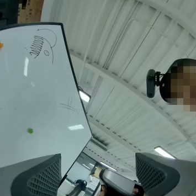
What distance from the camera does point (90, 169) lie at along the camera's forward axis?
4.206 metres

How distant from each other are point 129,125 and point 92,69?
6.062 feet

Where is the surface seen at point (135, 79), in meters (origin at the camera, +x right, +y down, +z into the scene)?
(0.760, -0.403, 1.632)

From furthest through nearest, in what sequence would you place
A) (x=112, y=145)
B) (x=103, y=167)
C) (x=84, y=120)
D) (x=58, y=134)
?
(x=103, y=167) → (x=112, y=145) → (x=84, y=120) → (x=58, y=134)

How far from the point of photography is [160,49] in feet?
3.814

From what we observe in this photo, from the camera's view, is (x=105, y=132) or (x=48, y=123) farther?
(x=105, y=132)

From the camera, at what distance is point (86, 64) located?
1790mm

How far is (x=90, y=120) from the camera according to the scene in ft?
9.794

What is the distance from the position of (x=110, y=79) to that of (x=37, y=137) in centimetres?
155.7

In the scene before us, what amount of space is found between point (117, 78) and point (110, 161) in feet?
16.836

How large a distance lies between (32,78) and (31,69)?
0.050m

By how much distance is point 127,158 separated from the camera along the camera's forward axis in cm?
324.8

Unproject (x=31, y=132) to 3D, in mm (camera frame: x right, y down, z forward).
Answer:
(-408, 189, 399)

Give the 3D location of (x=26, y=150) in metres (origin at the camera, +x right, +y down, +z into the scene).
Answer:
(-0.445, 0.298, 0.355)

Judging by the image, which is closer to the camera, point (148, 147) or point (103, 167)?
point (148, 147)

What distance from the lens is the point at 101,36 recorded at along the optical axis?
1533 mm

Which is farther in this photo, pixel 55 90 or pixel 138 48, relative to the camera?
pixel 138 48

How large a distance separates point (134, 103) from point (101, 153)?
389.1cm

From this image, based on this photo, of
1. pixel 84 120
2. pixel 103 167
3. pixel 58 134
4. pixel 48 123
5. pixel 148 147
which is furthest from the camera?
pixel 103 167

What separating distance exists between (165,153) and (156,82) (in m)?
2.560

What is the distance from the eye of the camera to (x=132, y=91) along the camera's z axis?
160.0cm

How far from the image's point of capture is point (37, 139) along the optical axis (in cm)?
43.2

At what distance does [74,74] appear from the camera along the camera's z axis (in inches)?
27.27
